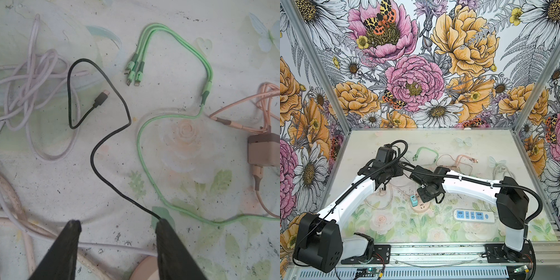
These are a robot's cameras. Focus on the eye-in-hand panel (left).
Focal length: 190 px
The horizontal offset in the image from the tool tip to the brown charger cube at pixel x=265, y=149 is 232 mm to the right.
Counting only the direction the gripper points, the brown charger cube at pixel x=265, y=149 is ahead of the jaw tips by 179 mm.
